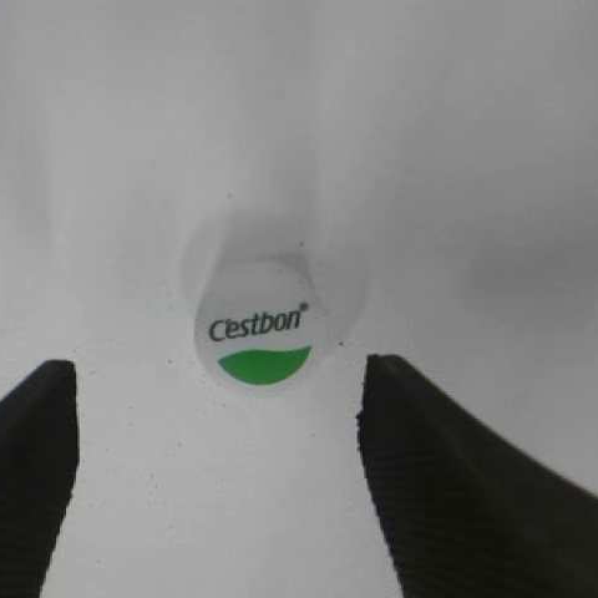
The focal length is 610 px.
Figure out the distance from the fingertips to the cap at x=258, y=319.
1.9 cm.
